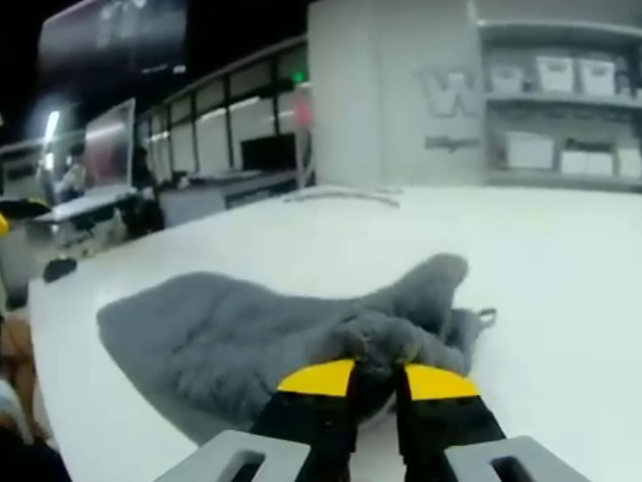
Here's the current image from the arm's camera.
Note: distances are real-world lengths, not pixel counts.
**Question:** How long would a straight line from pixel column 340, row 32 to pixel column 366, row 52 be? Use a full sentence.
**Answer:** Pixel column 340, row 32 and pixel column 366, row 52 sit about 0.38 meters from each other.

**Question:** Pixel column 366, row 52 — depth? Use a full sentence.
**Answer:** Along the camera's viewing axis, pixel column 366, row 52 is 2.44 meters out.

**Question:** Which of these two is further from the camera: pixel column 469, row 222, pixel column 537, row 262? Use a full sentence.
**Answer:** Measured from the camera, the farther of pixel column 469, row 222 and pixel column 537, row 262 is pixel column 469, row 222.

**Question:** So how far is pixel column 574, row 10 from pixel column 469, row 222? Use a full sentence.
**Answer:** The segment joining pixel column 574, row 10 and pixel column 469, row 222 has a length of 2.85 meters.

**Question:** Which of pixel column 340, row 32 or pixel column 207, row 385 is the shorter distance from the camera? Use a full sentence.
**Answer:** Looking at pixel column 340, row 32 and pixel column 207, row 385, the camera sits closer to pixel column 207, row 385.

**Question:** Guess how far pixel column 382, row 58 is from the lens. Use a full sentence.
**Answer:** Pixel column 382, row 58 appears at a camera distance of 2.55 meters.

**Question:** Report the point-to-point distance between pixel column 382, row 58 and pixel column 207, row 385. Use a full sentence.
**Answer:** distance from pixel column 382, row 58 to pixel column 207, row 385 is roughly 3.09 meters

